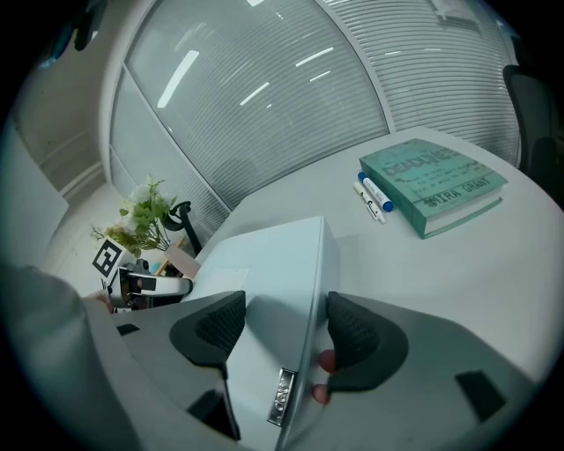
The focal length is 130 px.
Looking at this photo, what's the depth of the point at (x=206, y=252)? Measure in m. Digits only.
0.511
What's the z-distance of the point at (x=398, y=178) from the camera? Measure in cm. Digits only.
16.5
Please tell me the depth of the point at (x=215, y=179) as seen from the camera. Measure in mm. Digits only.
874
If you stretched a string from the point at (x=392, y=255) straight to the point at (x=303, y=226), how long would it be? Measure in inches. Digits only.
4.7
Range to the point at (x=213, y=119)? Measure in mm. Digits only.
594
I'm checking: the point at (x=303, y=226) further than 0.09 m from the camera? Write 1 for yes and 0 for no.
1
